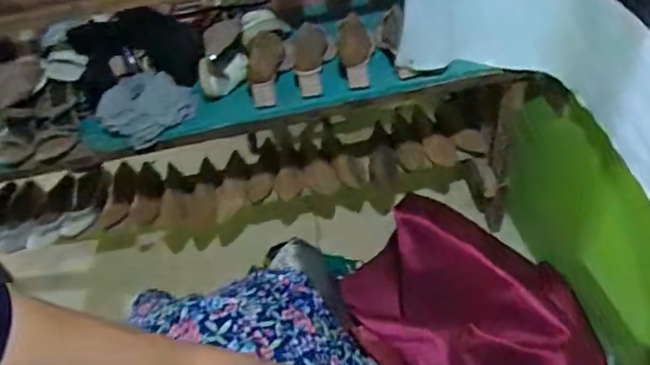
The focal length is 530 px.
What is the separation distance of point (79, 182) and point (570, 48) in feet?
5.204

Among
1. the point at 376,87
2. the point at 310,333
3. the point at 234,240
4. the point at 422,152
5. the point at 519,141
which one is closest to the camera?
the point at 310,333

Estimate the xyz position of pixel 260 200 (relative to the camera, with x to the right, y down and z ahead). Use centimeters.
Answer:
(-18.9, 5.3, 156.0)

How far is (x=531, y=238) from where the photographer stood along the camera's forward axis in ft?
4.782

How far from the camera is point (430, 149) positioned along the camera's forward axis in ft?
4.960

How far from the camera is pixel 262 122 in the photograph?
1.161 meters

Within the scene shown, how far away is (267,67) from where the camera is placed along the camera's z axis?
3.933ft

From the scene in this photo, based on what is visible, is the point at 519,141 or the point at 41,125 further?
the point at 519,141

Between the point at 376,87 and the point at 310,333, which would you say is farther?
the point at 376,87

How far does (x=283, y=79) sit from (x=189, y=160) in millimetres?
605

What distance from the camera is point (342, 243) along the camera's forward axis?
5.773 ft

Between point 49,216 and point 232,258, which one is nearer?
point 49,216

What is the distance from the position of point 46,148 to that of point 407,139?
0.920 metres

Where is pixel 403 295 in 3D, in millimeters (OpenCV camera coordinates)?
(188, 271, 1273)

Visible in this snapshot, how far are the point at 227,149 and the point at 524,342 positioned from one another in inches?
37.83

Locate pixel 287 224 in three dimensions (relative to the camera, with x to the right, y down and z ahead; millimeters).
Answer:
(-124, 138, 1754)

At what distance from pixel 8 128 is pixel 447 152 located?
42.90 inches

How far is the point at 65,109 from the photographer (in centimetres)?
117.0

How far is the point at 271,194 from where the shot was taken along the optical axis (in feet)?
5.062

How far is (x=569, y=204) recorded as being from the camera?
1337 millimetres

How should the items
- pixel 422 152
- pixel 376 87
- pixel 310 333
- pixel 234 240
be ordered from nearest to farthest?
pixel 310 333 < pixel 376 87 < pixel 422 152 < pixel 234 240

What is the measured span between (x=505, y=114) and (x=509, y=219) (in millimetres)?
311

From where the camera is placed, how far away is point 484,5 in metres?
1.597
